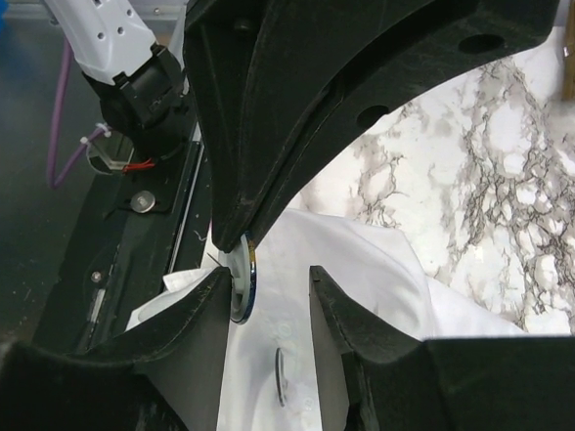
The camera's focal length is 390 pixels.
(1) quick q: point (26, 379) under 5 centimeters from the cam?
Solution: Yes
(2) quick q: point (42, 312) under 20 centimeters from the cam?
Solution: No
(3) quick q: point (547, 64) under 30 centimeters from the cam?
Solution: No
(4) quick q: point (47, 45) under 30 centimeters from the cam?
Solution: No
(5) quick q: point (452, 112) under 30 centimeters from the cam?
Solution: No
(6) quick q: point (389, 232) under 10 centimeters from the cam?
Solution: No
(7) Can you tell how far point (433, 142) is from the camera? (in cm)
Solution: Approx. 48.1 centimeters
(8) I'd like to know the distance between point (433, 142) and point (42, 312). (in cm)
Solution: Approx. 49.6 centimeters
